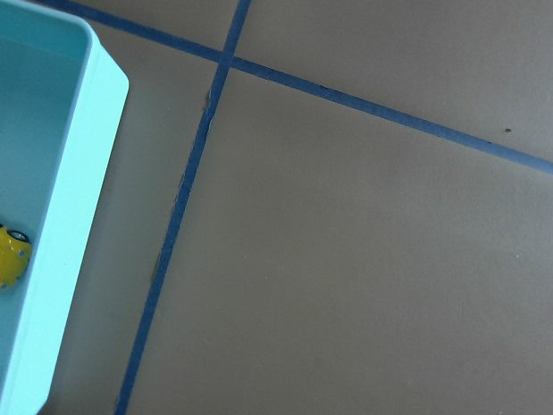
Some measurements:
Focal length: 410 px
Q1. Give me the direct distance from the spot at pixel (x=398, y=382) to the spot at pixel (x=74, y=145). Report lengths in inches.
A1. 13.4

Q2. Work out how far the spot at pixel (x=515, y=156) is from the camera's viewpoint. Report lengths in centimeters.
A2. 37.6

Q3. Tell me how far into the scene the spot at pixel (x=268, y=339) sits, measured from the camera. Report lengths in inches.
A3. 14.9

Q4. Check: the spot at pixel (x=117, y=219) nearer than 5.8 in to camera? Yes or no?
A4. no

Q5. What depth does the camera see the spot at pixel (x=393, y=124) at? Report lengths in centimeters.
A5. 36.9

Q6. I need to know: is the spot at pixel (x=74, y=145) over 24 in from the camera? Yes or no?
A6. no

